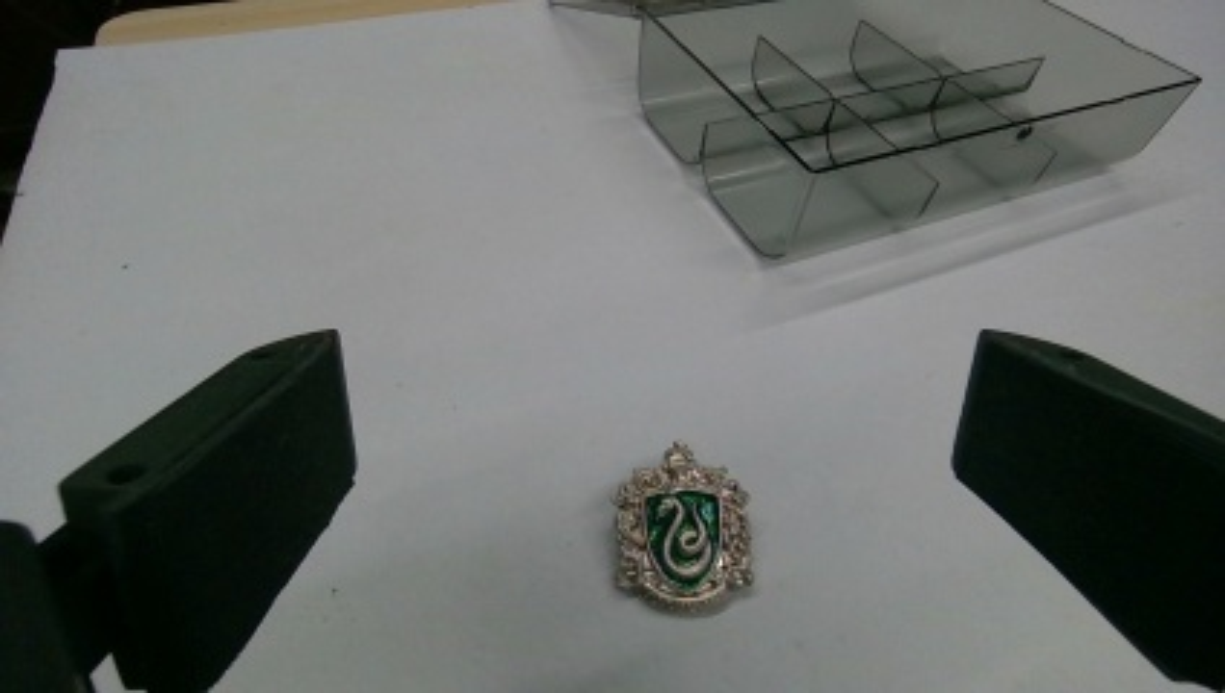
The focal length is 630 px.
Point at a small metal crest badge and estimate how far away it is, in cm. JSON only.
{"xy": [683, 521], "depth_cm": 15.3}
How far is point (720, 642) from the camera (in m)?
0.145
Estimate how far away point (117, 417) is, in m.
0.176
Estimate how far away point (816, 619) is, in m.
0.150
